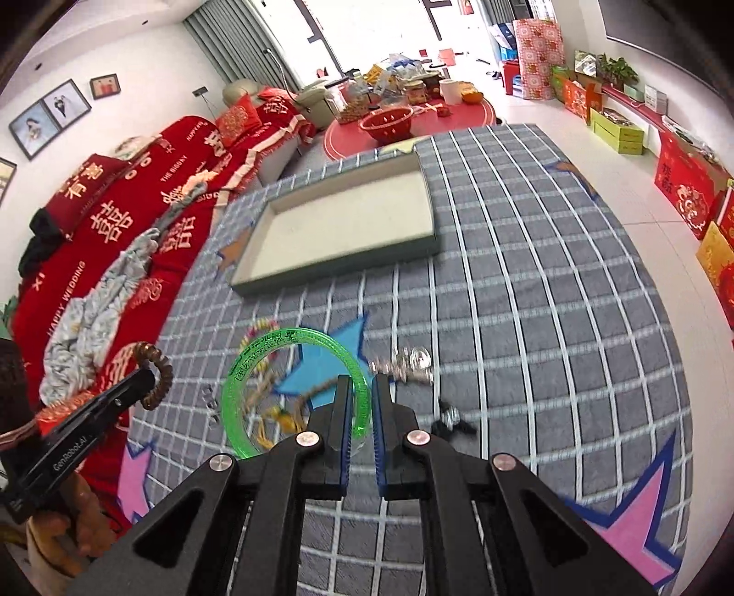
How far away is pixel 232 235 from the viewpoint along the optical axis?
54.2cm

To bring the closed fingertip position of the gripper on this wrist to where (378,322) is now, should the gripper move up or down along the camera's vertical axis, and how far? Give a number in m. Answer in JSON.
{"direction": "up", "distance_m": 0.027}

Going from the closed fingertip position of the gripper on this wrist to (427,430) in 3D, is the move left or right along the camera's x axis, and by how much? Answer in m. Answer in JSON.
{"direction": "right", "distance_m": 0.054}

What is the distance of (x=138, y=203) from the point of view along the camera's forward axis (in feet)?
4.02

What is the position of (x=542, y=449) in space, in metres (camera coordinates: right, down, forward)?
(0.139, 0.104, 0.163)

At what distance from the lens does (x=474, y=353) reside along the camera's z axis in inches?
9.01

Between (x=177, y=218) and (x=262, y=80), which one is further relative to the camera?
(x=262, y=80)

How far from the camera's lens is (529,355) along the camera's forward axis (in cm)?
20.7

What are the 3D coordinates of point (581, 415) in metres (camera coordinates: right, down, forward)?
(0.176, 0.080, 0.161)

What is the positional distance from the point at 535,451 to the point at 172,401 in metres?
0.46

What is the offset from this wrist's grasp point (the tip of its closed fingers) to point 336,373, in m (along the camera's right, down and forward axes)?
(-0.024, 0.023, 0.143)

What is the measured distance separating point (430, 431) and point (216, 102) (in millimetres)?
3466

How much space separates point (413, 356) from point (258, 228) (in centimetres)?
35.7

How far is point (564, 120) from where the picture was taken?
1225 mm

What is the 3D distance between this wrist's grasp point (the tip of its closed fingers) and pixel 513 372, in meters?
0.15

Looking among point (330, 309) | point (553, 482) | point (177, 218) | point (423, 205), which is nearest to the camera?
point (553, 482)

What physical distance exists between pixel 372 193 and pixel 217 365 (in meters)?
0.34

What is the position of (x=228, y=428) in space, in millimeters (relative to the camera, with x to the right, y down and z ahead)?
(-67, 59, 124)

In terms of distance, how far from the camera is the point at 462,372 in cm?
22.5

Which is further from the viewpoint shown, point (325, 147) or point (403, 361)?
point (325, 147)

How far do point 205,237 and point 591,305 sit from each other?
128.7 centimetres

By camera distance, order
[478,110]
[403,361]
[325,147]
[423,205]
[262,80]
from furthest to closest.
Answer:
[262,80]
[325,147]
[478,110]
[423,205]
[403,361]

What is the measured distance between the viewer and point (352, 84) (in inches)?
42.07

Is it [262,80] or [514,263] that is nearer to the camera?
[514,263]

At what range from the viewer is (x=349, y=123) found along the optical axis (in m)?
1.03

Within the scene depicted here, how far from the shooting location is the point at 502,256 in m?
0.27

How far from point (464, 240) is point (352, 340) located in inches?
6.65
